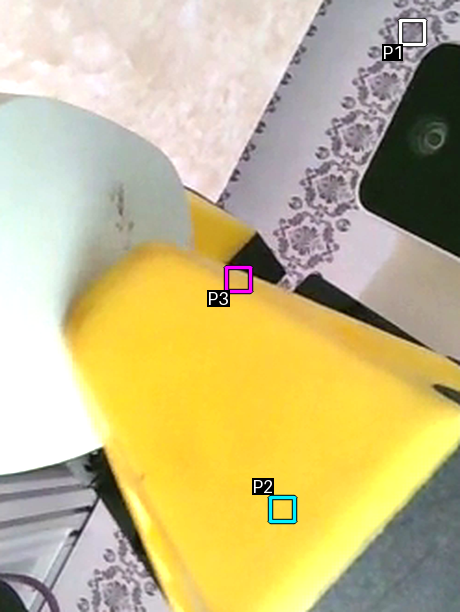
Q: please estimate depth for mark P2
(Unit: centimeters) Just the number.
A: 6.8
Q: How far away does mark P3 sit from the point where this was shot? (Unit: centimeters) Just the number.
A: 7.7
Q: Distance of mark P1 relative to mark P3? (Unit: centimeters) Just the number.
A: 74.4
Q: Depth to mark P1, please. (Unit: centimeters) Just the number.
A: 74.1
